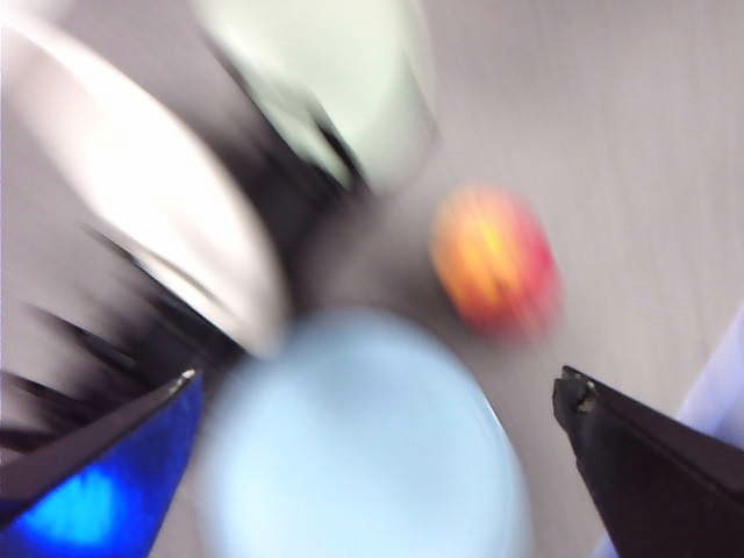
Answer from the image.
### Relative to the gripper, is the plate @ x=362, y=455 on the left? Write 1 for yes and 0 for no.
1

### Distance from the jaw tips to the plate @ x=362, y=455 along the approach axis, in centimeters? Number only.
17.8

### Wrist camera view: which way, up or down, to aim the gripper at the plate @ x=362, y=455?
down

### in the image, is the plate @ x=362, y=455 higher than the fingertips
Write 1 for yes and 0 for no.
0

